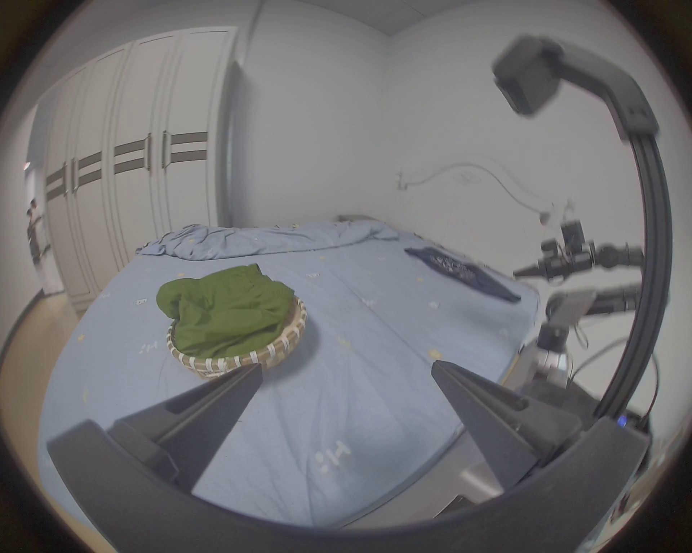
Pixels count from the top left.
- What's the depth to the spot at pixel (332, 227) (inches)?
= 46.7
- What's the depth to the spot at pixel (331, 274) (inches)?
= 28.6
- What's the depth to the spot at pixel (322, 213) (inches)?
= 78.8
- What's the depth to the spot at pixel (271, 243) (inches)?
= 35.3
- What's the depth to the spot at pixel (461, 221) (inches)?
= 46.0
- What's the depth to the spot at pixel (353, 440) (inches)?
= 8.9
